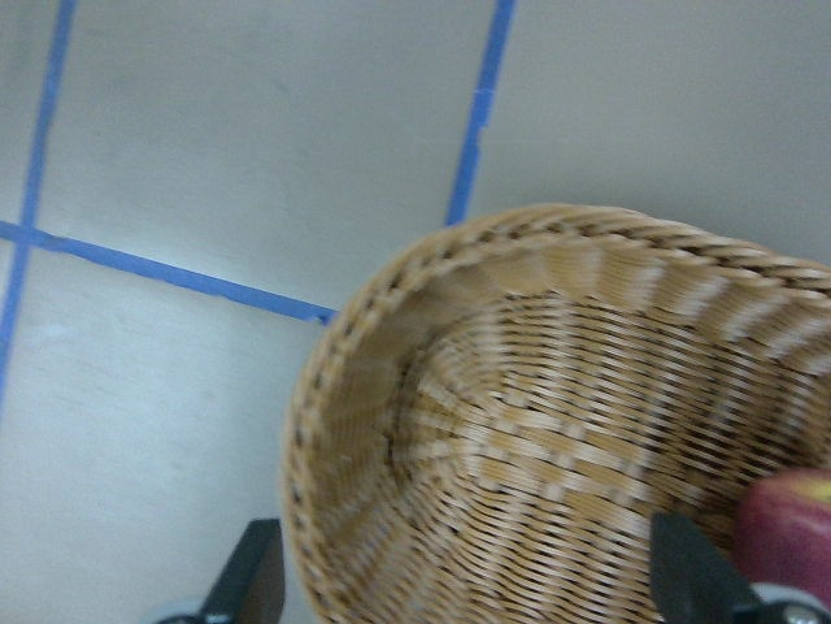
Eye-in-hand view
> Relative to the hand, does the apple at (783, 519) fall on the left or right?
right
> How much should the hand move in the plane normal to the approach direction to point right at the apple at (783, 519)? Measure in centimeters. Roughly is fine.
15 to the right, then 5 down
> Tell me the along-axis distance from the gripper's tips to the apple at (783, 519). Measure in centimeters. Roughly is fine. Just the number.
10
